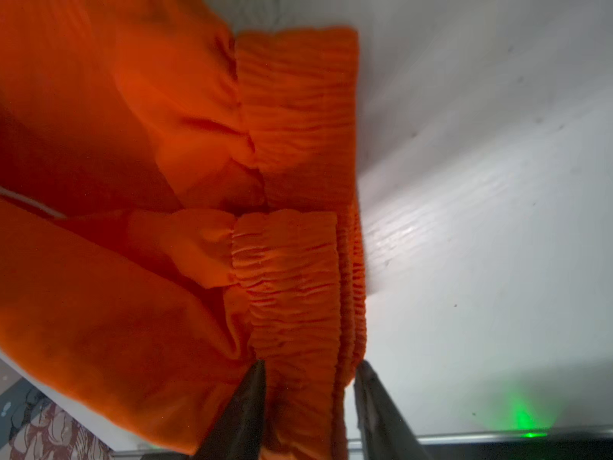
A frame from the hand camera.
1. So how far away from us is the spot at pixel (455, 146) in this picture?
0.110 m
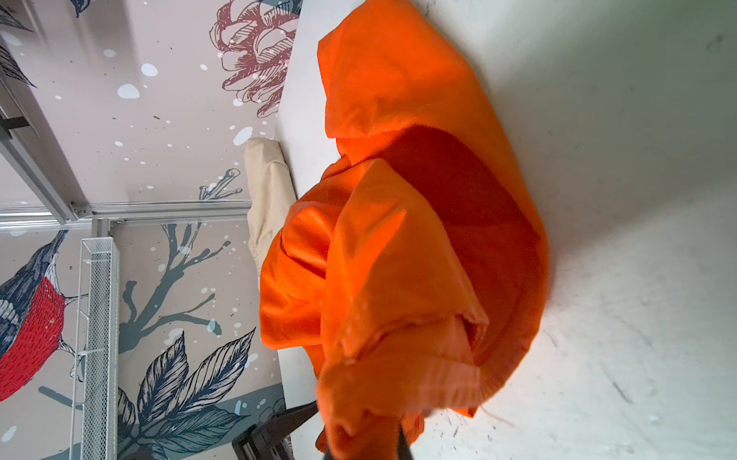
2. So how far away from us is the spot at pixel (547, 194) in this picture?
0.151 m
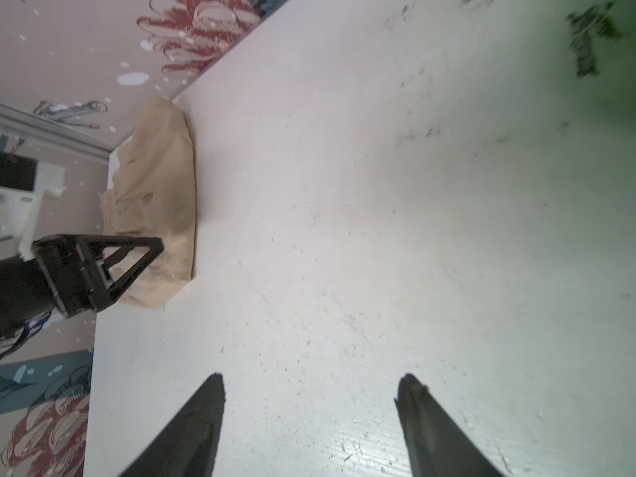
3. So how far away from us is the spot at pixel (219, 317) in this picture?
0.356 m
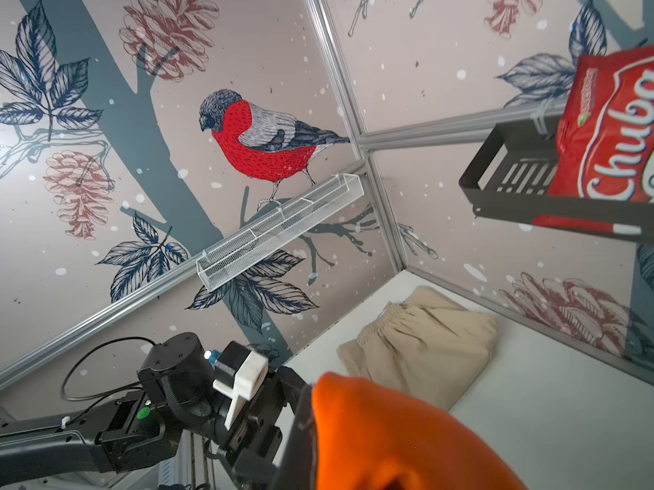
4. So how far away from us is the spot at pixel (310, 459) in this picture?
0.065 m
